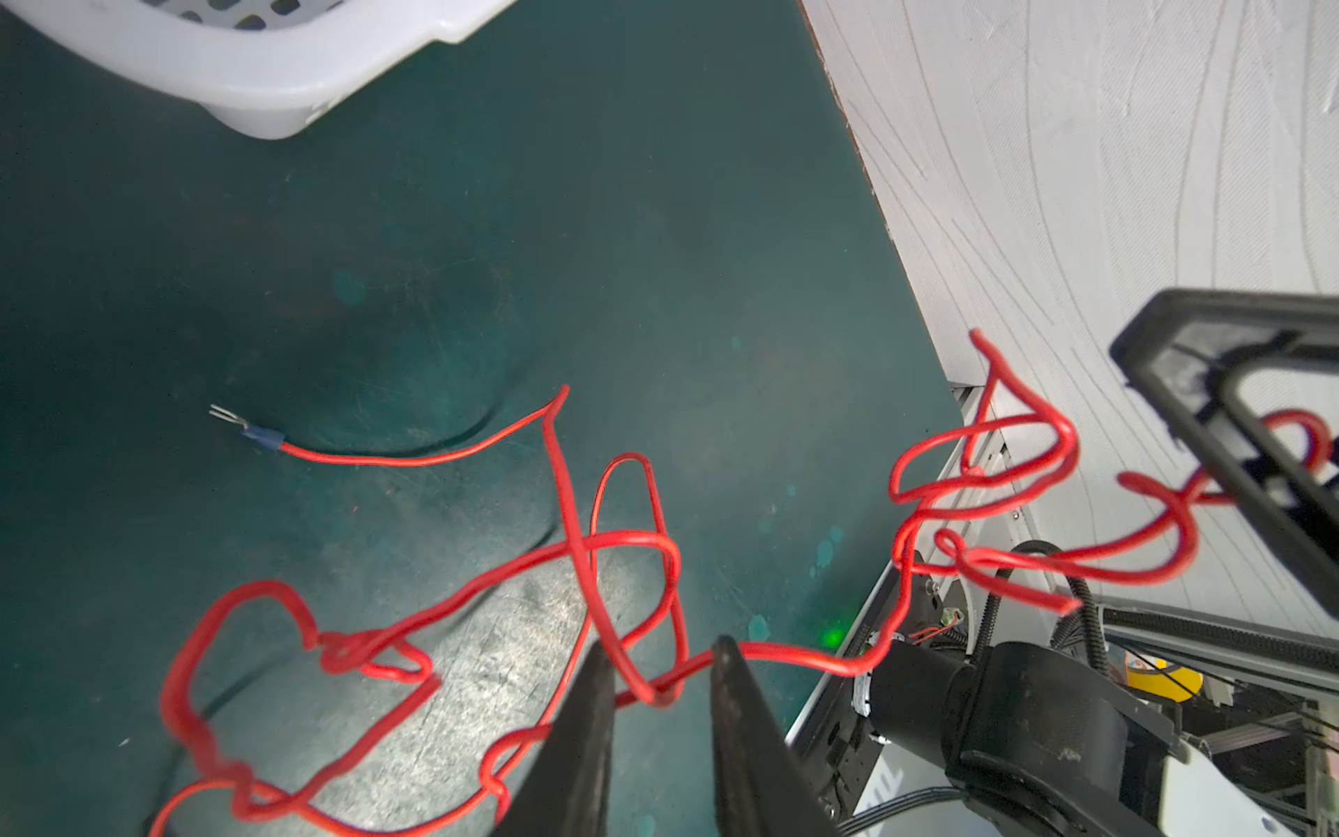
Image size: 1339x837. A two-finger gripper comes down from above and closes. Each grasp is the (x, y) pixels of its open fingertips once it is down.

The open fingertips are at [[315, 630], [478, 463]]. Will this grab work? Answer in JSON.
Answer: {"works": false, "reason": "misses"}

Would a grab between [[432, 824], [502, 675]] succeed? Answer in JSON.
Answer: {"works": false, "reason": "misses"}

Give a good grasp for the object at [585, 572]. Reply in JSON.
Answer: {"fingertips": [[534, 623], [614, 486]]}

